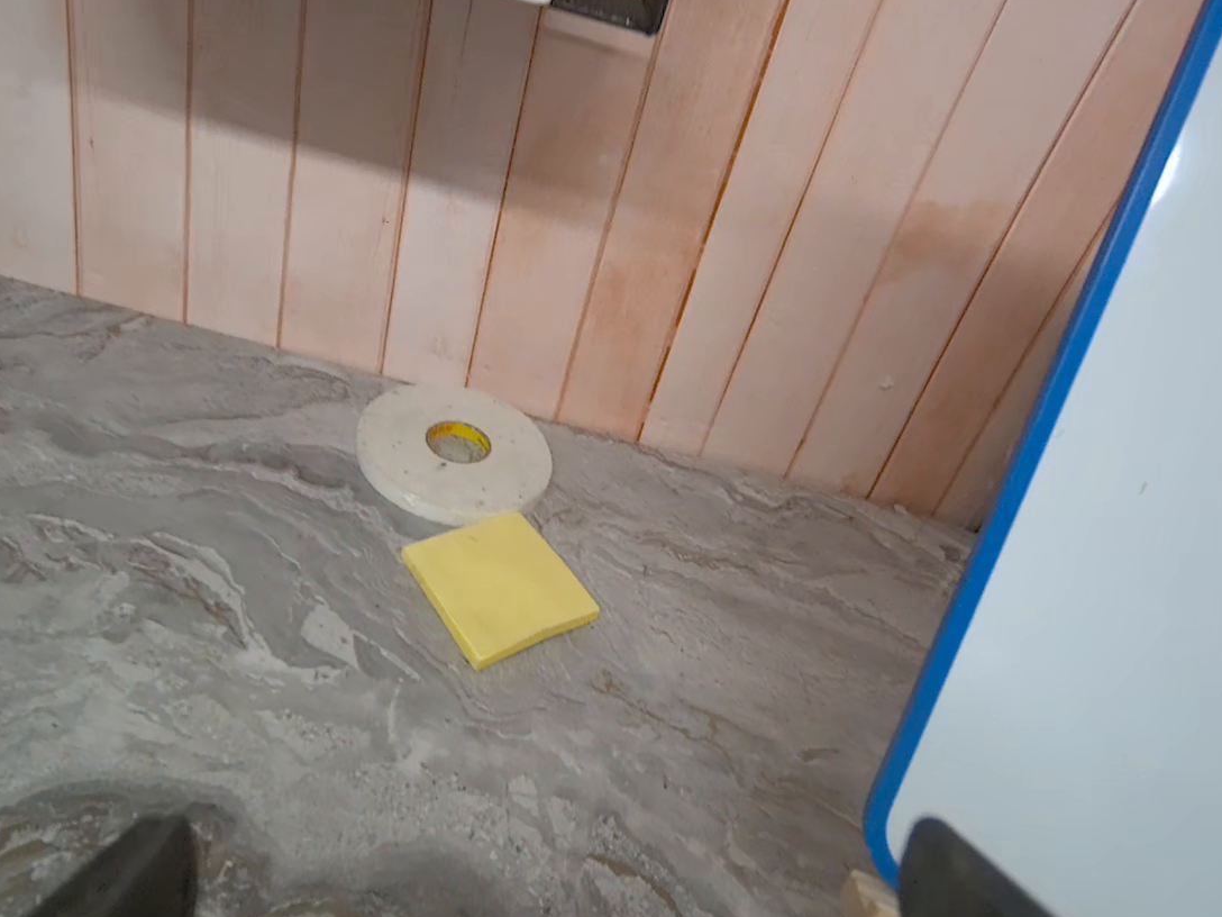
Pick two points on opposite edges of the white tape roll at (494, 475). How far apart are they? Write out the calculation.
Real span ≈ 12.2 cm
Opposite edges: (358, 444), (550, 468)
Span in pixels = √((550 - 358)² + (468 - 444)²) = 193 px
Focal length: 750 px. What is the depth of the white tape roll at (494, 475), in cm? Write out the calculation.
Distance from the camera = focal length × real span / span in pixels = 750 × 12.2 / 193 = 47.4 cm
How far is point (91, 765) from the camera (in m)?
0.281
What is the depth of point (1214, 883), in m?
0.206
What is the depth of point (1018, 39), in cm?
44.3
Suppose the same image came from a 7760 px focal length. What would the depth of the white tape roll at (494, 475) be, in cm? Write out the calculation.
Distance from the camera = focal length × real span / span in pixels = 7760 × 12.2 / 193 = 490.5 cm
